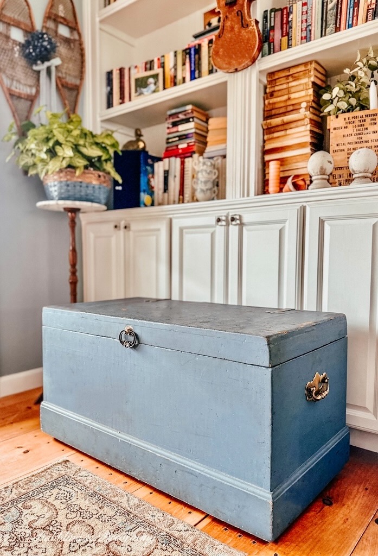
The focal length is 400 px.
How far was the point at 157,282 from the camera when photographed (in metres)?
1.87

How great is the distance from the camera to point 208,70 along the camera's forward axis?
5.99 ft

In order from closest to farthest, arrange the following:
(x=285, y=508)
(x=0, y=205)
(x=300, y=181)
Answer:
(x=285, y=508) < (x=300, y=181) < (x=0, y=205)

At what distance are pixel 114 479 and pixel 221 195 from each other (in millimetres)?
1271

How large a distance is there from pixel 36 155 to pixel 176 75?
0.79 metres

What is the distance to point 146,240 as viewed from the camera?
1.89m

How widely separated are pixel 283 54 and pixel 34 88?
123 cm

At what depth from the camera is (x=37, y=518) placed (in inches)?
37.7

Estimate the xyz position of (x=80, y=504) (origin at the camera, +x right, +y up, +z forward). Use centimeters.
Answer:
(-28, -57, 101)

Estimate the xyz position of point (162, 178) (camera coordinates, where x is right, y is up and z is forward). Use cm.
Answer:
(-13, 51, 205)

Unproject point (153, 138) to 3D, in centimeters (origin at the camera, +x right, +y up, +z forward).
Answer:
(-21, 84, 239)

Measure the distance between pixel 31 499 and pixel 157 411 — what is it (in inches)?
15.3

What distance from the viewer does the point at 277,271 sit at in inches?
57.8

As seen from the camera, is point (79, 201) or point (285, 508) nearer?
point (285, 508)

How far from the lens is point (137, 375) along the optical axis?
1.13 metres

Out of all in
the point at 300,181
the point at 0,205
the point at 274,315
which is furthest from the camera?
the point at 0,205

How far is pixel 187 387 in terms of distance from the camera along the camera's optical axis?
102 centimetres

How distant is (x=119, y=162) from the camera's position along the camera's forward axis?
2.08 m

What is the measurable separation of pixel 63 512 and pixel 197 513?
329 mm

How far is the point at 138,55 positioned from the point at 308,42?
125cm

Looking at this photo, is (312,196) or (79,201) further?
(79,201)

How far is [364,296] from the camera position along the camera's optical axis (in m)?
1.27

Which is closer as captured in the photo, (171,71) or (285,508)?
(285,508)
